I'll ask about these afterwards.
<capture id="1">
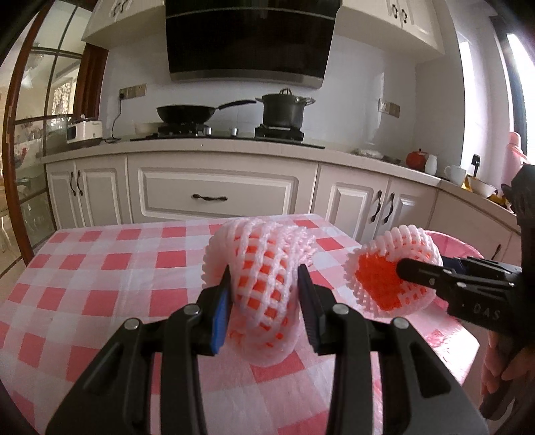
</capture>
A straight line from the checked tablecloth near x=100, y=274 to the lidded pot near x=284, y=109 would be 87.0 cm long.
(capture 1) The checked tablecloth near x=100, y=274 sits 26.5 cm from the camera.
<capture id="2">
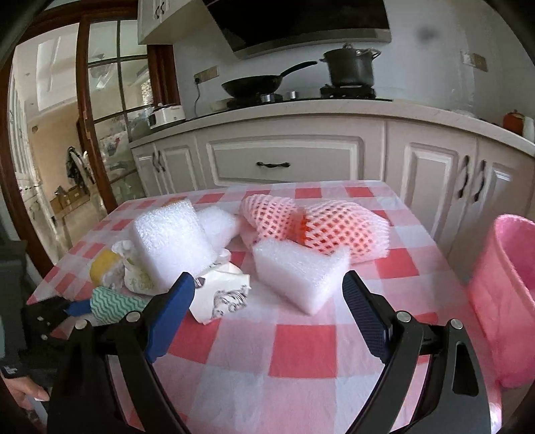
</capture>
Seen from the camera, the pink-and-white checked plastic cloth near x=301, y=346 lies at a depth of 15.8 cm.
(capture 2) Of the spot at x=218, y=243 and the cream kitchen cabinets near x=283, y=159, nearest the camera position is the spot at x=218, y=243.
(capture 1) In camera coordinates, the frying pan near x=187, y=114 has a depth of 78.9 cm.
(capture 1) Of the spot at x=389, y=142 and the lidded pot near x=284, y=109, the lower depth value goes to the lidded pot near x=284, y=109.
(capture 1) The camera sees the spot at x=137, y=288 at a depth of 26.1 cm.
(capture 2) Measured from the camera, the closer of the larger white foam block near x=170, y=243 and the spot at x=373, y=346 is the spot at x=373, y=346.
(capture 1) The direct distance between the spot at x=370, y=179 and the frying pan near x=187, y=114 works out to 81.8 cm.
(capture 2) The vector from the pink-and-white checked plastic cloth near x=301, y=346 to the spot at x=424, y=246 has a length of 22.7 cm.
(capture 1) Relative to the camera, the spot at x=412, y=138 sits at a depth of 111.7 cm.
